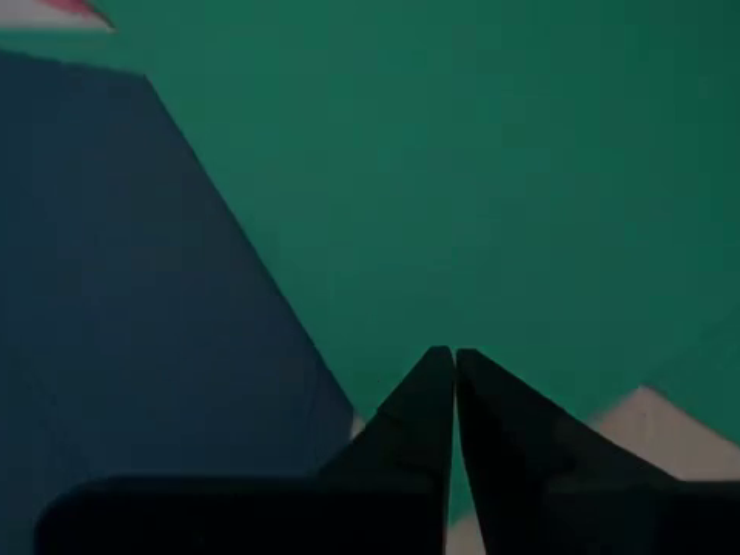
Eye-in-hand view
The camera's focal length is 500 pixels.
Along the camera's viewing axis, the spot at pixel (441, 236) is 16.0 cm out.
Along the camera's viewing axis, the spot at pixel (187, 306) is 16.2 cm out.
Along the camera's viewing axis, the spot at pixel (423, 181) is 16.4 cm out.
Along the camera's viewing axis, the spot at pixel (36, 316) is 16.4 cm out.
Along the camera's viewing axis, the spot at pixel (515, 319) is 15.5 cm out.
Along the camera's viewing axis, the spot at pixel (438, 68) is 17.0 cm out.
